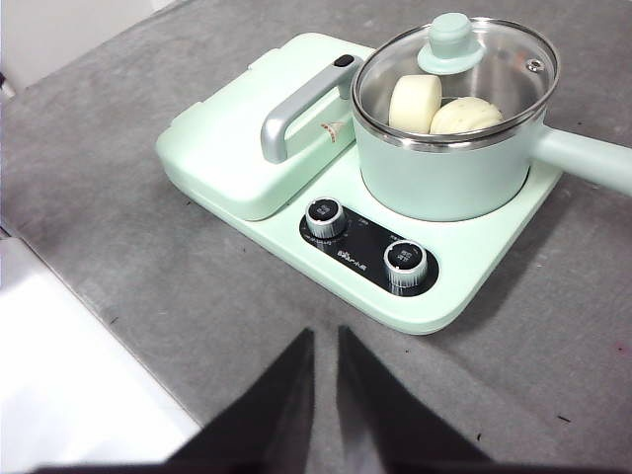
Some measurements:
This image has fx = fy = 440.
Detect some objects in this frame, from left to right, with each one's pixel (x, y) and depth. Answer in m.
- mint green electric cooker: [298, 153], 0.420 m
- pale yellow food piece: [415, 99], 0.382 m
- mint green pot: [456, 177], 0.341 m
- pale yellow food piece: [464, 114], 0.361 m
- glass pot lid: [508, 64], 0.348 m

